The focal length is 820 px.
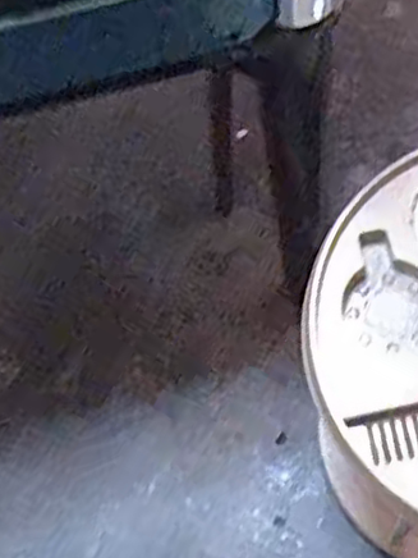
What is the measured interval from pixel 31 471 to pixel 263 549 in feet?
1.148

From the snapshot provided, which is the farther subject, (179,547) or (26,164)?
(26,164)

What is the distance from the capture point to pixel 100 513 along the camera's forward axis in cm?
116.1

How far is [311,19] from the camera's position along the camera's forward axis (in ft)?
1.968

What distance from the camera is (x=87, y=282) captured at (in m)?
1.289

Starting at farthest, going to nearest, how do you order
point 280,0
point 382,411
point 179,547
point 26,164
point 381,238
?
point 26,164, point 179,547, point 381,238, point 382,411, point 280,0

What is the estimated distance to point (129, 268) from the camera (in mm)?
1299

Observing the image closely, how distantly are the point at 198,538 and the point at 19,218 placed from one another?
0.540 meters

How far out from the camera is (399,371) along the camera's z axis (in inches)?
26.85

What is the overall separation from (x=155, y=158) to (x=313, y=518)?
0.584 m

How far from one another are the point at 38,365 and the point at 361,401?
27.32 inches

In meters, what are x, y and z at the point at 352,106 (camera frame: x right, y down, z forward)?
(0.234, -0.281, 1.320)

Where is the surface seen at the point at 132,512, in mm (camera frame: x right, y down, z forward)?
(-106, 325, 1157)

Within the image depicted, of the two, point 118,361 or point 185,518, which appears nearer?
point 185,518

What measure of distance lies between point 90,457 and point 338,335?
599 mm

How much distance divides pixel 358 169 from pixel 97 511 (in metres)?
0.664

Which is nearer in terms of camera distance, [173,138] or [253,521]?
[253,521]

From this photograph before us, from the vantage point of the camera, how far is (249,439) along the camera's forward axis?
115.6cm

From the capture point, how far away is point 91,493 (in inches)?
46.20

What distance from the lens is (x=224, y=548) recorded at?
1.120 meters

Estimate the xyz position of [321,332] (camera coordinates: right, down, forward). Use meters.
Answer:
(0.098, 0.046, 0.707)

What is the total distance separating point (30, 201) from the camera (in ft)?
4.152

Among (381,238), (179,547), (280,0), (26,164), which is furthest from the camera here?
(26,164)
